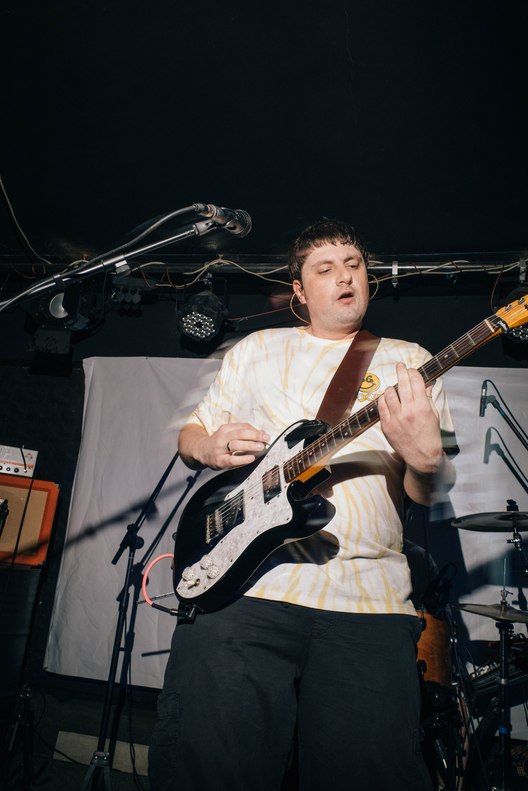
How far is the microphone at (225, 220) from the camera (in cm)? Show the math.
Edges: (194, 208), (251, 219)
Physical size parallel to the image plane: about 9.9 cm
Apparent size = sqrt((251 - 194)^2 + (219 - 208)^2) = 58 px
Focal length: about 620 px
Distance = focal length * physical size / apparent size = 620 * 9.9 / 58 = 105.8 cm
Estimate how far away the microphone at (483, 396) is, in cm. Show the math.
Edges: (485, 380), (483, 416)
Physical size parallel to the image plane: about 14.7 cm
Apparent size = sqrt((485 - 483)^2 + (416 - 380)^2) = 36 px
Distance = focal length * physical size / apparent size = 620 * 14.7 / 36 = 253.2 cm
